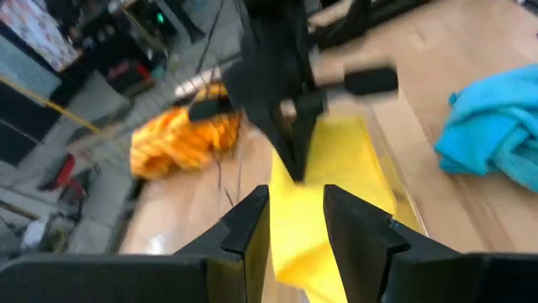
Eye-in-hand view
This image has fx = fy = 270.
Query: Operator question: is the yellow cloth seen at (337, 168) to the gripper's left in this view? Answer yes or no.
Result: No
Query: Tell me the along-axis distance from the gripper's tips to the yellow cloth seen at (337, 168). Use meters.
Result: 0.158 meters
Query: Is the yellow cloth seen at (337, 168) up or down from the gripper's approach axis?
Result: Down
